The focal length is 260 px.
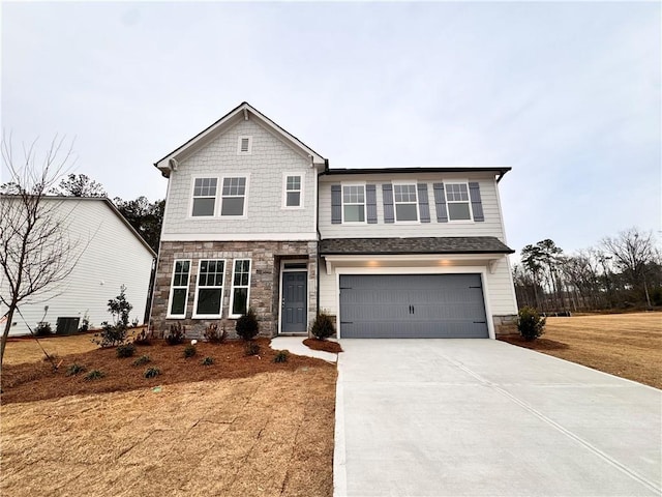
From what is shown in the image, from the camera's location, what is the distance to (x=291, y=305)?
10172 millimetres

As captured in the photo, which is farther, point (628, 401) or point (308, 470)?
point (628, 401)

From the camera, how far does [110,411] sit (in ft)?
12.9

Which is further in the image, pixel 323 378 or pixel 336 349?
pixel 336 349

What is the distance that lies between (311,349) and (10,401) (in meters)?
5.86

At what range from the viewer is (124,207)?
2659 cm

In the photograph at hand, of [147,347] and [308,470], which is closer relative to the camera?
[308,470]

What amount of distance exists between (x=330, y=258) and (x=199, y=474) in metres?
7.63

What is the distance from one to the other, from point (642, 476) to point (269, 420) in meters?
3.93

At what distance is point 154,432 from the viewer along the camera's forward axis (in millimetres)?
3264

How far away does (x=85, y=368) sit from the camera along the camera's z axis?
6008mm

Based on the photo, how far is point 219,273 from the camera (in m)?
9.67

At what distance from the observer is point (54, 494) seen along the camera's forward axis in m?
2.23

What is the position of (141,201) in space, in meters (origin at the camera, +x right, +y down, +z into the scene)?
(-20.17, -5.00, 27.52)

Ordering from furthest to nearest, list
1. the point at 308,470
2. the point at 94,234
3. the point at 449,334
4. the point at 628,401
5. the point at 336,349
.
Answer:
the point at 94,234, the point at 449,334, the point at 336,349, the point at 628,401, the point at 308,470

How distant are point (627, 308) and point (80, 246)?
48.7m

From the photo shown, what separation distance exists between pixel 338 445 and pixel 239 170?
10094 mm

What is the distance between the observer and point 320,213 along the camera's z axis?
36.4 feet

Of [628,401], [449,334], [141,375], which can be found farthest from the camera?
[449,334]

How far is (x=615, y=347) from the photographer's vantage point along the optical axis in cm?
849

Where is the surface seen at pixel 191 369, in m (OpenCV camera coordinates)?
(-3.18, 2.76, 5.92)

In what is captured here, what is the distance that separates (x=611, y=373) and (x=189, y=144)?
1455 cm

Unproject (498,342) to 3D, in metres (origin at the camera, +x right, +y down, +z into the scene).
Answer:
(5.76, 3.23, 8.93)
